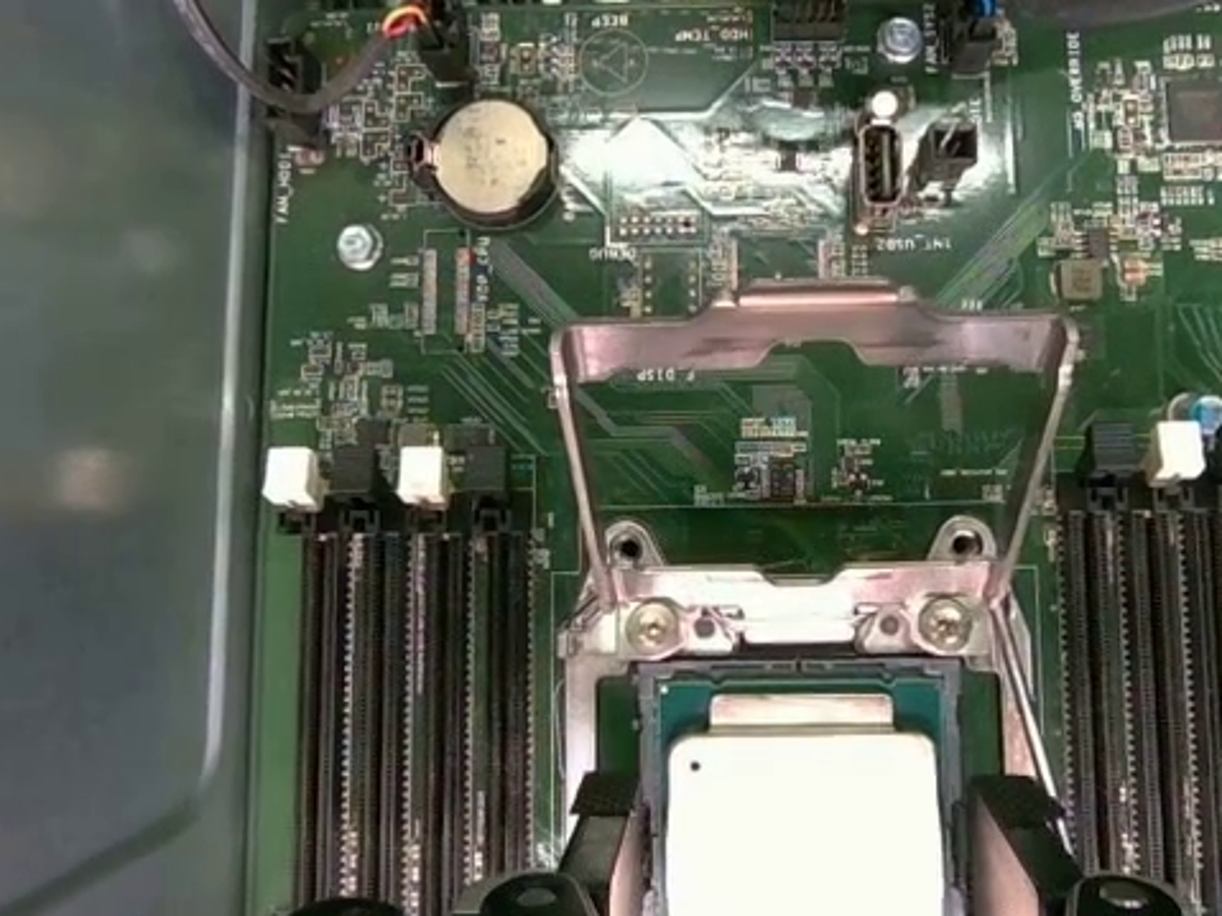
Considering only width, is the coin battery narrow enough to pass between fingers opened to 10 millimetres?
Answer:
no
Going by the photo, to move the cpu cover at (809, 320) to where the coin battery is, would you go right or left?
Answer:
left
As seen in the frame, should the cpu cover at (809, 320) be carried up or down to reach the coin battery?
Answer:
up
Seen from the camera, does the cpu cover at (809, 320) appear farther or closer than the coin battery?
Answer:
closer
